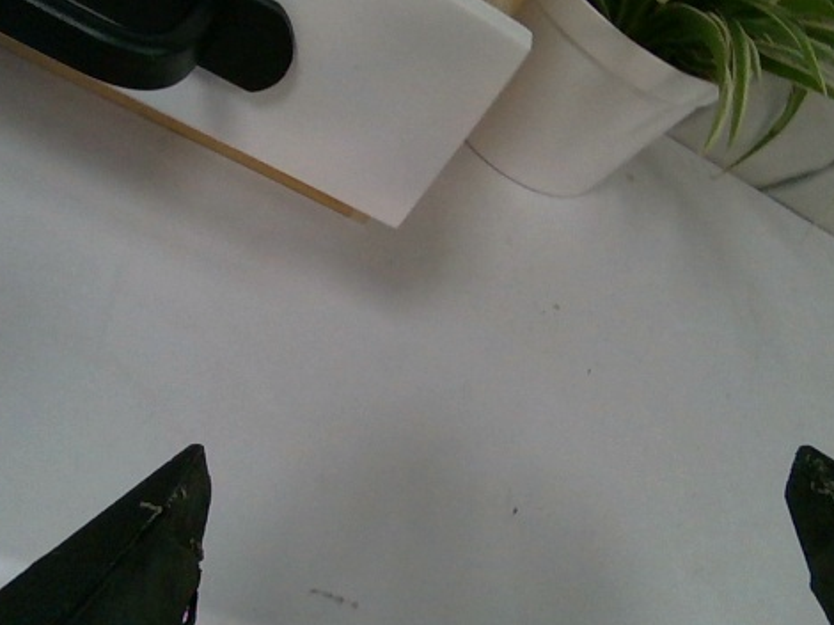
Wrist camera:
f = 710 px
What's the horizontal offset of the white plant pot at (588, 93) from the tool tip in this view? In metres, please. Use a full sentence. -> Lining my fingers up with the white plant pot at (588, 93) takes a sideways move of 0.083 metres right.
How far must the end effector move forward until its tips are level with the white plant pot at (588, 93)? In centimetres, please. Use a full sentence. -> Moving straight along its axis, the tool tip reaches the level of the white plant pot at (588, 93) after 34.1 centimetres.
